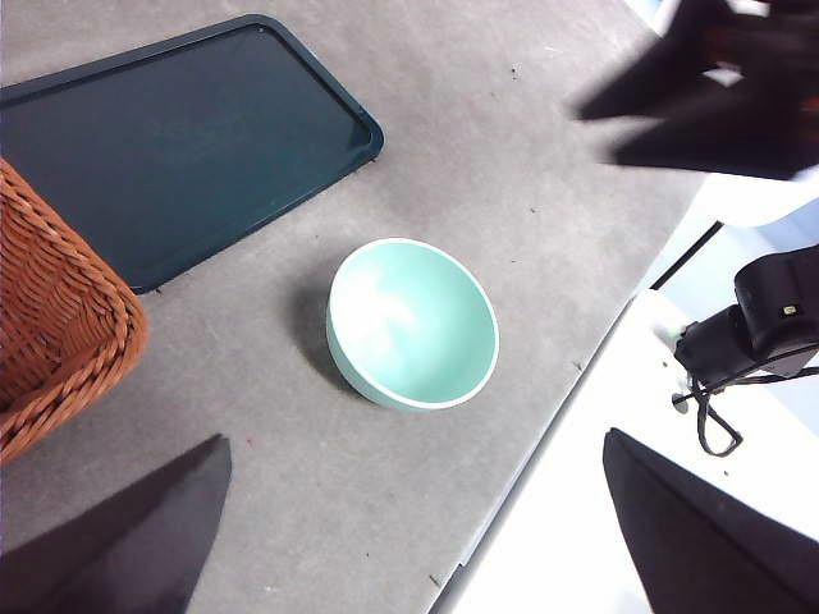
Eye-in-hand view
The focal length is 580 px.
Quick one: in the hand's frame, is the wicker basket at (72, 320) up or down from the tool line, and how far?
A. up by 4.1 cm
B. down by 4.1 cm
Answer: B. down by 4.1 cm
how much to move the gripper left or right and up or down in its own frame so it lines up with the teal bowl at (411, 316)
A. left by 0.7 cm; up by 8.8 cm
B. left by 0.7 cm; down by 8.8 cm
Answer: B. left by 0.7 cm; down by 8.8 cm
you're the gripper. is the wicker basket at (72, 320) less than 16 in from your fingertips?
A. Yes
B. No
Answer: A. Yes
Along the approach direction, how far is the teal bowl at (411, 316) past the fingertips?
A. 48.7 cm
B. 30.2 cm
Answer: B. 30.2 cm
